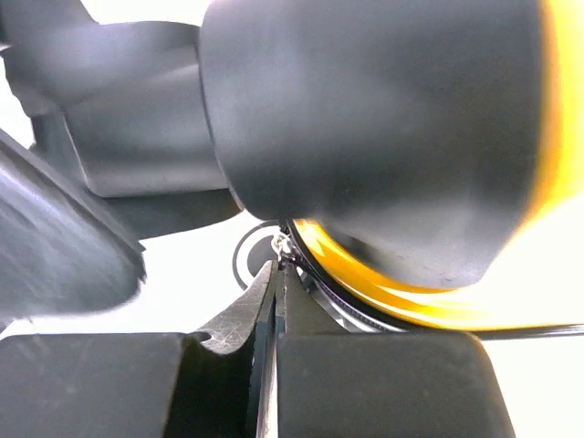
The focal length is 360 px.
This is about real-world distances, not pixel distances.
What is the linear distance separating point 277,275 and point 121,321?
21.5 centimetres

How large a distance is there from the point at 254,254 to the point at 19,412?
249 mm

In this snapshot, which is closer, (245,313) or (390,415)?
(390,415)

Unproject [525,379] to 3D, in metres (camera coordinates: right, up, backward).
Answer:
(0.134, -0.091, -0.207)

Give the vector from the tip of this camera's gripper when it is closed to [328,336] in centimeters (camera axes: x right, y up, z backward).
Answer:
(0.8, 0.9, 11.6)

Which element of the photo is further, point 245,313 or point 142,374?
point 245,313

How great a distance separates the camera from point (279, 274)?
0.126 metres

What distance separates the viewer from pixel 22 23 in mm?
118

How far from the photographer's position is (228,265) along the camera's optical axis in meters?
0.279

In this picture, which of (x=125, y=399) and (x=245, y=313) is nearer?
(x=125, y=399)

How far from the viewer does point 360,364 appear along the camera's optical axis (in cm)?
3.2

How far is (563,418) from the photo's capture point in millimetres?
196

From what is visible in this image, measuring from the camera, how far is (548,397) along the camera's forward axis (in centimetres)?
20.1

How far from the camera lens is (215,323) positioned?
8.4 cm

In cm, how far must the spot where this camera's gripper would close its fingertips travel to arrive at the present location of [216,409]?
10.3

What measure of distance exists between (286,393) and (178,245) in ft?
0.933

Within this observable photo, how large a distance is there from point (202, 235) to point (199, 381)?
266mm

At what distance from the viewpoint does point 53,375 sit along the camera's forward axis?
31mm

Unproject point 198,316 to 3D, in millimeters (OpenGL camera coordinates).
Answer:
(-71, -71, -269)

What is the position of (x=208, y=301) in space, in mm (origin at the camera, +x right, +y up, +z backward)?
(-64, -60, -272)

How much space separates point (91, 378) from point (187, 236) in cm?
27.8

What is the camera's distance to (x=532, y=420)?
0.199 meters

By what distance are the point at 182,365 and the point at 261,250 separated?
0.804 feet
